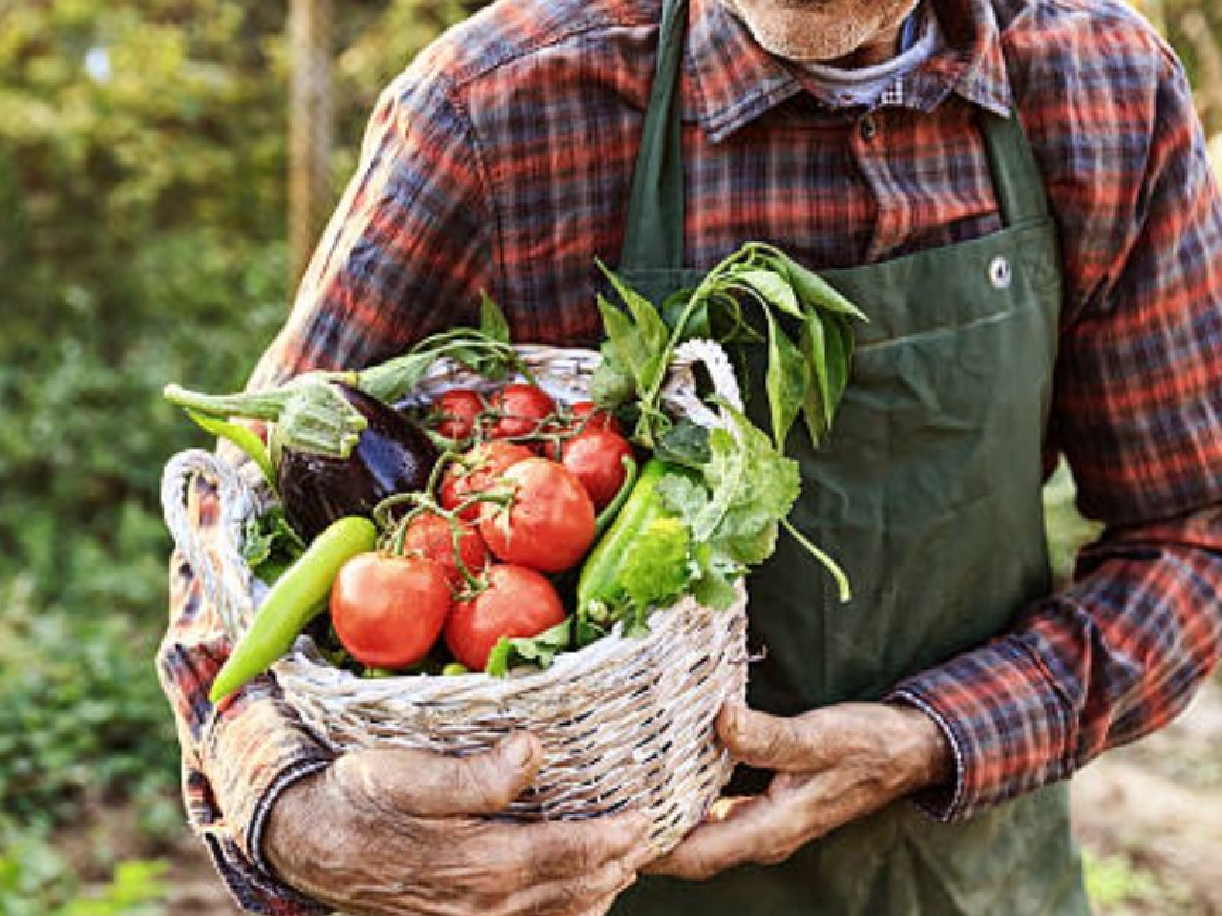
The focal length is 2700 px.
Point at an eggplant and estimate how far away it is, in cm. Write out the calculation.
Location: (359, 470)
Opposite edges: (282, 505), (424, 431)
Apparent size = √((424 - 282)² + (505 - 431)²) = 160 px
True size ≈ 9.2 cm
Depth = focal length × true size / apparent size = 2700 × 9.2 / 160 = 155.2 cm
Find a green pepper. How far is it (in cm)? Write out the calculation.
Location: (294, 603)
Opposite edges: (212, 700), (361, 518)
Apparent size = √((361 - 212)² + (700 - 518)²) = 235 px
True size ≈ 13.3 cm
Depth = focal length × true size / apparent size = 2700 × 13.3 / 235 = 152.8 cm
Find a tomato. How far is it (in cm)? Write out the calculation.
Location: (501, 613)
Opposite edges: (449, 647), (551, 580)
Apparent size = √((551 - 449)² + (647 - 580)²) = 122 px
True size ≈ 6.6 cm
Depth = focal length × true size / apparent size = 2700 × 6.6 / 122 = 146.1 cm
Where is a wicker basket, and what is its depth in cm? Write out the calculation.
Location: (567, 704)
Opposite edges: (167, 520), (714, 714)
Apparent size = √((714 - 167)² + (714 - 520)²) = 580 px
True size ≈ 32.6 cm
Depth = focal length × true size / apparent size = 2700 × 32.6 / 580 = 151.8 cm
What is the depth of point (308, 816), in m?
1.56
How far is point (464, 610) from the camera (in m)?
1.50
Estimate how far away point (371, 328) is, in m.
1.71
